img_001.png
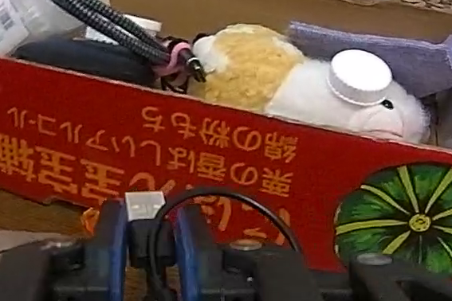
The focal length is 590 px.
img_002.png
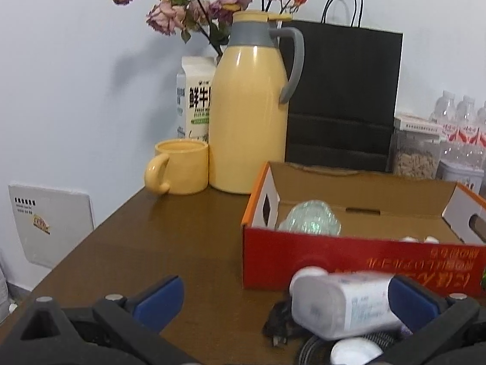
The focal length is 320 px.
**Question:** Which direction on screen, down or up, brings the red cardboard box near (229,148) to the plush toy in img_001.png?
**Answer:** up

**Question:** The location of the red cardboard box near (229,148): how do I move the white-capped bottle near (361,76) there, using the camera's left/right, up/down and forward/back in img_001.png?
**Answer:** left: 2.6 inches; down: 1.0 inches; back: 1.7 inches

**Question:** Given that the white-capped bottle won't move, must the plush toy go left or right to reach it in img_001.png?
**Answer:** right

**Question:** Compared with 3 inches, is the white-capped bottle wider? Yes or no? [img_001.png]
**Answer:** no

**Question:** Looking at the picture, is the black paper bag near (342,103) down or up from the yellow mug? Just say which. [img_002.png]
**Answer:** up

